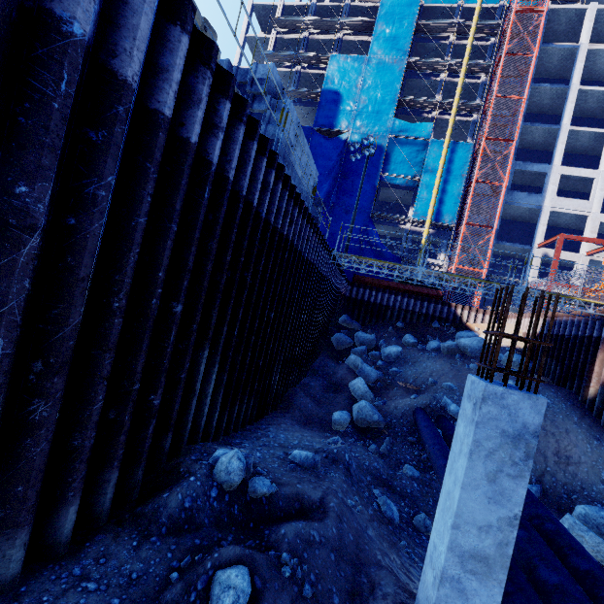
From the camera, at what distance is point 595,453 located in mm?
10936

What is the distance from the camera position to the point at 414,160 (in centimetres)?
3120

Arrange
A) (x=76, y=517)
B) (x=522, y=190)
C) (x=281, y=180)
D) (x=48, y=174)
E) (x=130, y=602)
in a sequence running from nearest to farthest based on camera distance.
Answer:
(x=48, y=174), (x=130, y=602), (x=76, y=517), (x=281, y=180), (x=522, y=190)

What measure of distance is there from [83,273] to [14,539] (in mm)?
2397

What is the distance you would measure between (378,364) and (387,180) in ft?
68.7

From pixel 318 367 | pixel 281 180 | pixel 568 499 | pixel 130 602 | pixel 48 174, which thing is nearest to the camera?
pixel 48 174

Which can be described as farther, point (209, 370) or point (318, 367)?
point (318, 367)

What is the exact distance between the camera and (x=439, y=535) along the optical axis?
359 centimetres

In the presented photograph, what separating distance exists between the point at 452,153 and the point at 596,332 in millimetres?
23019

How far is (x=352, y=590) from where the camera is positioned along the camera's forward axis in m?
4.18

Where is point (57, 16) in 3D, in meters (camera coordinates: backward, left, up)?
(-2.24, 1.73, 2.03)

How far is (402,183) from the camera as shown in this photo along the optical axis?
31444 mm

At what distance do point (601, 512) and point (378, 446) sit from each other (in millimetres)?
6363

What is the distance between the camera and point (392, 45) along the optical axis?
3199 cm

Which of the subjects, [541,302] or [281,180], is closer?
[541,302]

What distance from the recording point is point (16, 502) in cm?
270

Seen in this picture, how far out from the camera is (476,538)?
325cm

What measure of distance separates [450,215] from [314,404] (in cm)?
2519

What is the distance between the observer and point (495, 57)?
3306 centimetres

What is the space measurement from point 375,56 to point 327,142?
998 cm

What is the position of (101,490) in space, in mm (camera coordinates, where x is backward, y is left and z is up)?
(-3658, 2357, -2225)

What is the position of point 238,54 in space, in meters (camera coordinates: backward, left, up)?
(-37.91, 7.66, 29.82)

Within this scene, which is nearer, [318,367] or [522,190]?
[318,367]
